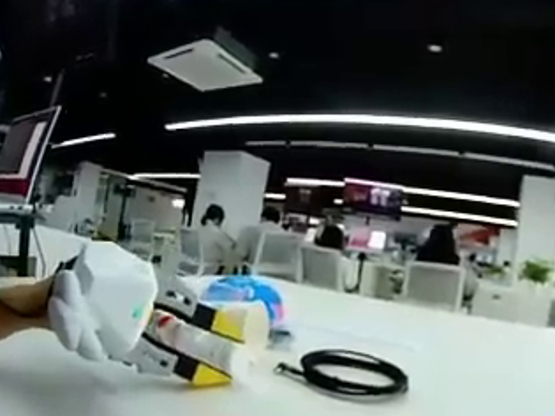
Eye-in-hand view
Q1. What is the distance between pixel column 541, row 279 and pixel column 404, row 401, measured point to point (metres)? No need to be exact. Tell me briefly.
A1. That's roughly 4.3m.

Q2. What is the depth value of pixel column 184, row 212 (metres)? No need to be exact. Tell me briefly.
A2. Roughly 6.0m from the viewpoint.

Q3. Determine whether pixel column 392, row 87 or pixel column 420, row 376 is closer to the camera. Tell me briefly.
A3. Pixel column 420, row 376 sits closer.

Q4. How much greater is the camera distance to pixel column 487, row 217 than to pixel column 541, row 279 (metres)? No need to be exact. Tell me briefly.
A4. Roughly 1.4m farther from the camera.

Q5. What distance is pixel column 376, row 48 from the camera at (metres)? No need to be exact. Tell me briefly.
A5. It's roughly 3.6m from the lens.

